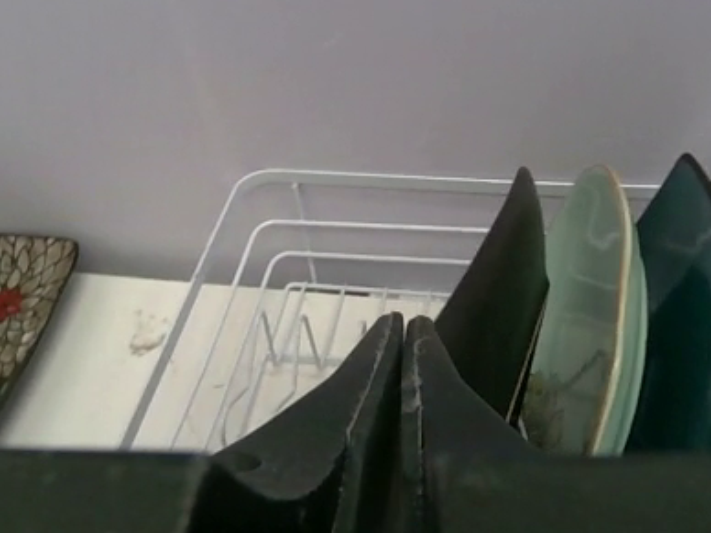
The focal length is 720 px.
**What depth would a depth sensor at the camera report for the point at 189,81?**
Approximately 42.5 centimetres.

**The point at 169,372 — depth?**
Estimated at 49.8 centimetres.

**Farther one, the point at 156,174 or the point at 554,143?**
The point at 156,174 is more distant.

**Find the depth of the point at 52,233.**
The depth is 56.5 centimetres.

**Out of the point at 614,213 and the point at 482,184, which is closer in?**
The point at 614,213 is closest.

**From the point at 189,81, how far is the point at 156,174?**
Roughly 9.0 centimetres.

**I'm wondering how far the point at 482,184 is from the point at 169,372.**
Somewhere around 24.4 centimetres.

